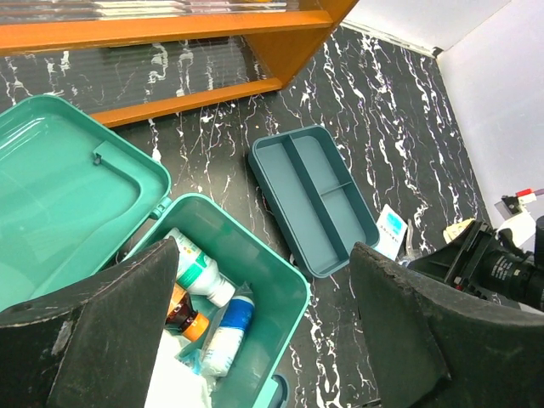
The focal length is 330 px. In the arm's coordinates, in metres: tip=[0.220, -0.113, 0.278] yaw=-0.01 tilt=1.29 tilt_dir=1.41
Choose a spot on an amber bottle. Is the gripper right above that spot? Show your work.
Amber bottle: at (183, 317)
Where the gripper would land: (152, 301)
Gap right in the image: about 0.026 m
Gap up in the image: about -0.018 m
Image right, in the arm's axes = (cos(yaw), sin(yaw)) = (cos(-0.01), sin(-0.01)) = (1.000, -0.010)
Image up, in the arm's axes = (-sin(yaw), cos(yaw)) = (0.010, 1.000)
Move = gap right * image right + gap up * image up = 0.026 * (1.000, -0.010) + (-0.018) * (0.010, 1.000) = (0.026, -0.018) m
Goal = tip + move = (0.220, -0.113) + (0.026, -0.018) = (0.246, -0.131) m
Length of the move = sqrt(0.026^2 + (-0.018)^2) = 0.032 m
Lined up (within 0.02 m)? 0.032 >= 0.02, so no
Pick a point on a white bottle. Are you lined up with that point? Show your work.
White bottle: at (194, 268)
Where the gripper would land: (152, 301)
Gap right in the image: about 0.031 m
Gap up in the image: about 0.032 m
Image right, in the arm's axes = (cos(yaw), sin(yaw)) = (cos(-0.01), sin(-0.01)) = (1.000, -0.010)
Image up, in the arm's axes = (-sin(yaw), cos(yaw)) = (0.010, 1.000)
Move = gap right * image right + gap up * image up = 0.031 * (1.000, -0.010) + 0.032 * (0.010, 1.000) = (0.031, 0.032) m
Goal = tip + move = (0.220, -0.113) + (0.031, 0.032) = (0.251, -0.081) m
Length of the move = sqrt(0.031^2 + 0.032^2) = 0.045 m
Lined up (within 0.02 m)? 0.045 >= 0.02, so no
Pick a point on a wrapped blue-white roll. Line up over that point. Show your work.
Wrapped blue-white roll: at (225, 336)
Where the gripper would land: (152, 301)
Gap right in the image: about 0.069 m
Gap up in the image: about -0.034 m
Image right, in the arm's axes = (cos(yaw), sin(yaw)) = (cos(-0.01), sin(-0.01)) = (1.000, -0.010)
Image up, in the arm's axes = (-sin(yaw), cos(yaw)) = (0.010, 1.000)
Move = gap right * image right + gap up * image up = 0.069 * (1.000, -0.010) + (-0.034) * (0.010, 1.000) = (0.069, -0.035) m
Goal = tip + move = (0.220, -0.113) + (0.069, -0.035) = (0.289, -0.148) m
Length of the move = sqrt(0.069^2 + (-0.035)^2) = 0.077 m
Lined up already (within 0.02 m)? 0.077 >= 0.02, so no
